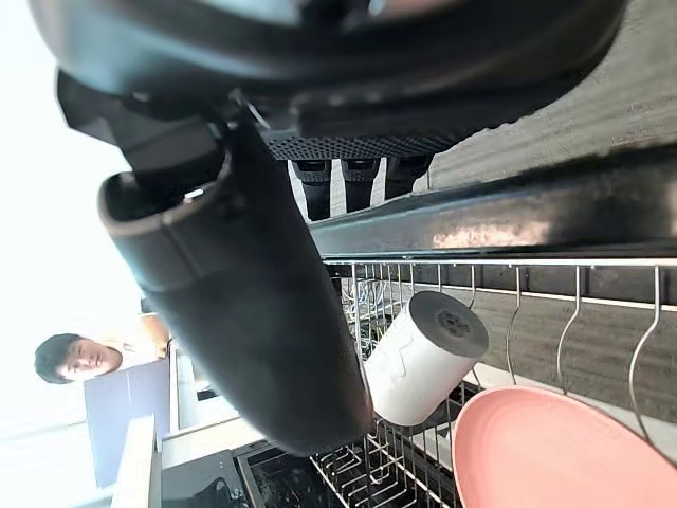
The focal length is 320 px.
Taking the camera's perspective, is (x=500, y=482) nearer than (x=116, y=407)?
Yes

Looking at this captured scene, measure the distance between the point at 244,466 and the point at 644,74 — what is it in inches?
37.03

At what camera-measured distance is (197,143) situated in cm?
5.2

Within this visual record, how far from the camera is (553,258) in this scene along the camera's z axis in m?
0.086

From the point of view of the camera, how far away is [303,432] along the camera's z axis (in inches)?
2.71

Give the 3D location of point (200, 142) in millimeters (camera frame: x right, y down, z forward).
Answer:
(-23, -19, 52)

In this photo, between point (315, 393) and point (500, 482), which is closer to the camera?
point (315, 393)

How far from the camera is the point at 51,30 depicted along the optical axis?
0.137ft

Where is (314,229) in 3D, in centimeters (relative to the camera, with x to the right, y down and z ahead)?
(-1.4, -1.4, 15.8)

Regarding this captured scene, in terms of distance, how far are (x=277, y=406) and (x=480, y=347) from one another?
9.95 inches

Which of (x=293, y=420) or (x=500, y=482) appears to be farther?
(x=500, y=482)

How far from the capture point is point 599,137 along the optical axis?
618 mm

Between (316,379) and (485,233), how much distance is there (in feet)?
0.205

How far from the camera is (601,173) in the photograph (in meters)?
0.065

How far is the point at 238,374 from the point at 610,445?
28.5 centimetres

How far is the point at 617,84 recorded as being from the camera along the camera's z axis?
58.2 cm

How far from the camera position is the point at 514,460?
0.987ft

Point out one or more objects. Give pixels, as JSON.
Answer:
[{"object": "person", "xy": [79, 358]}]
